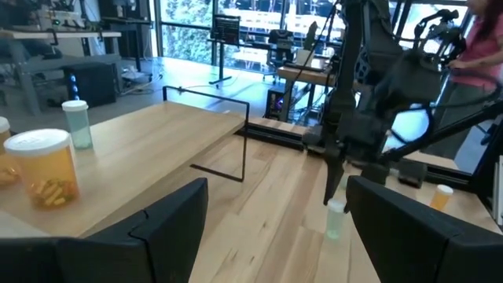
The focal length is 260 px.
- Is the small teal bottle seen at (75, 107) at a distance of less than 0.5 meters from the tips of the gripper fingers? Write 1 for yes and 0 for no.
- 1
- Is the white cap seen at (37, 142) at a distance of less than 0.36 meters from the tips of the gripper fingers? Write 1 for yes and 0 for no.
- 1
